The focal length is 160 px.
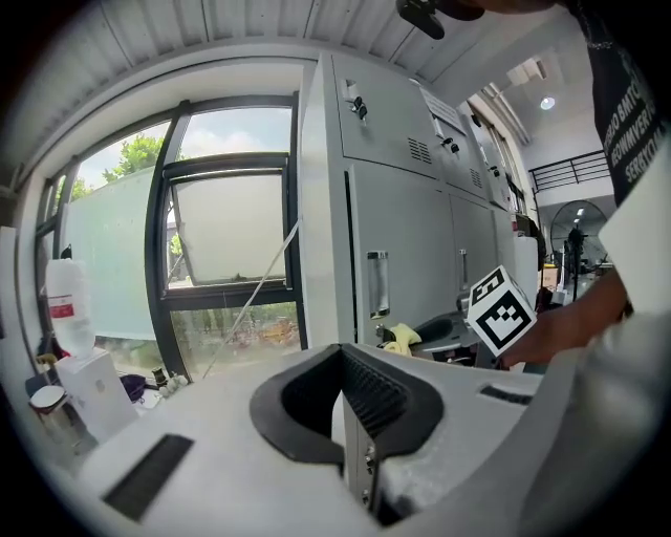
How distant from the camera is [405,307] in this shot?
28.1 centimetres

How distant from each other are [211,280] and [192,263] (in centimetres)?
19.0

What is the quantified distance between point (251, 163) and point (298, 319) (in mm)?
1043

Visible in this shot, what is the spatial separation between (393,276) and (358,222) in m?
0.112

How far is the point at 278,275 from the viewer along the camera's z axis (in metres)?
0.997

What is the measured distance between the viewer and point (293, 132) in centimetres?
86.8

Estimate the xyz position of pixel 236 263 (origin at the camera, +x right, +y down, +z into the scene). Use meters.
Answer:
(-0.713, -0.026, 1.012)

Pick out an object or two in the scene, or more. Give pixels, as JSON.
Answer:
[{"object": "dark-framed window", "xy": [225, 241]}]

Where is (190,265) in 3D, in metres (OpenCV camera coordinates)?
(-1.061, -0.011, 0.903)

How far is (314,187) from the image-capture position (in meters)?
0.360

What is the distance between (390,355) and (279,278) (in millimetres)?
978

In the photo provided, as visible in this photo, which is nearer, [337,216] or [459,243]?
[337,216]

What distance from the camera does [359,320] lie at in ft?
0.826

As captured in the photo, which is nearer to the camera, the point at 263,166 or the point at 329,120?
the point at 329,120

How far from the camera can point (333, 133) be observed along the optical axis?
0.250 meters

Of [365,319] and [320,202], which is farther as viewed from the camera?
[320,202]

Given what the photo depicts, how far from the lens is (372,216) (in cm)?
25.9

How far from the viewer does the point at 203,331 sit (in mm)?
857
